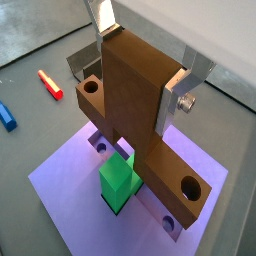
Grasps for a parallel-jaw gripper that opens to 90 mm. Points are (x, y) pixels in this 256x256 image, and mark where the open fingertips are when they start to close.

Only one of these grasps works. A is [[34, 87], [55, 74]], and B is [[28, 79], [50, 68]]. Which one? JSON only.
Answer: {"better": "A", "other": "slips"}

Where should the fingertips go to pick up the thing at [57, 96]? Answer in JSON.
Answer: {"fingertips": [[42, 90], [55, 81]]}

